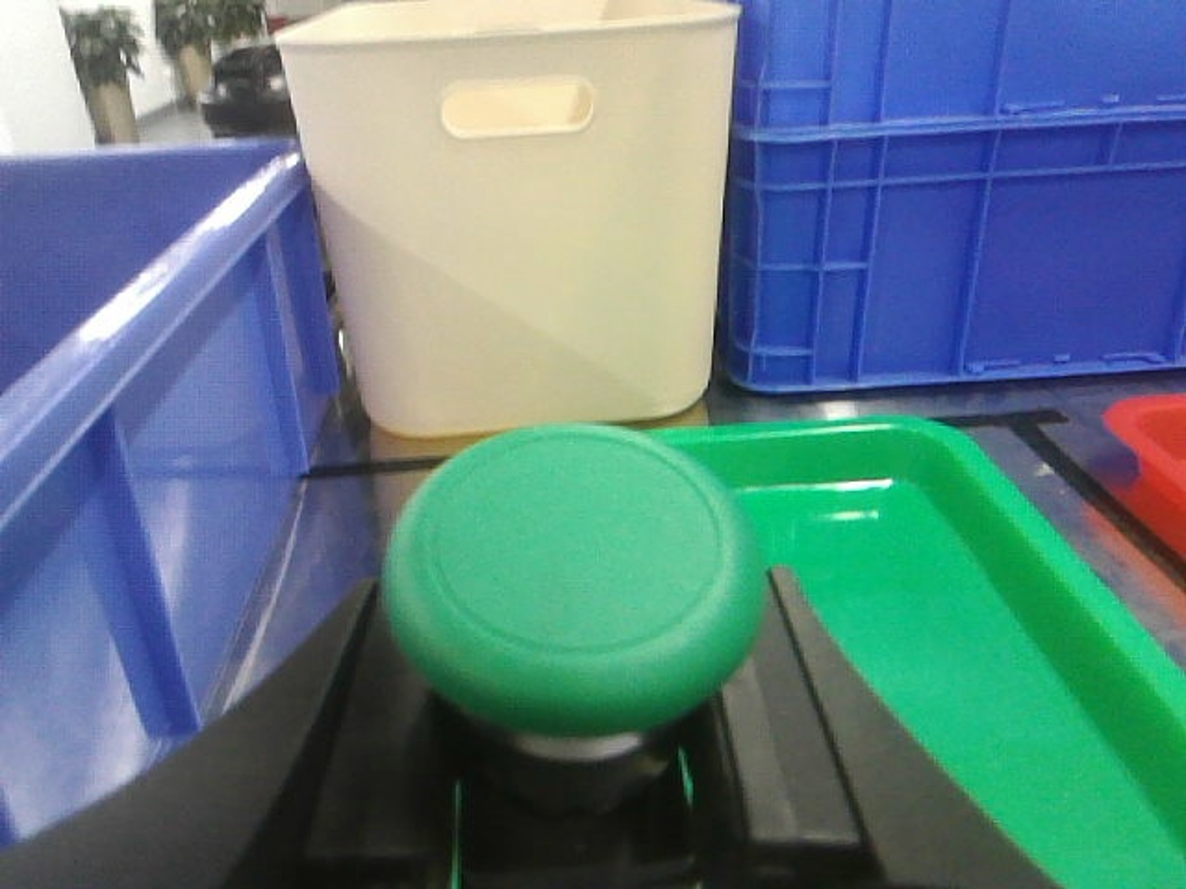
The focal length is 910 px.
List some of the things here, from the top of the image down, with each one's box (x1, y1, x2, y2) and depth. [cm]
1. beige plastic bin: [276, 0, 738, 435]; 49.1 cm
2. blue plastic crate: [734, 0, 1186, 128]; 50.1 cm
3. blue plastic crate: [719, 115, 1186, 393]; 55.1 cm
4. blue plastic bin: [0, 141, 337, 845]; 34.6 cm
5. green plastic tray: [656, 419, 1186, 889]; 35.7 cm

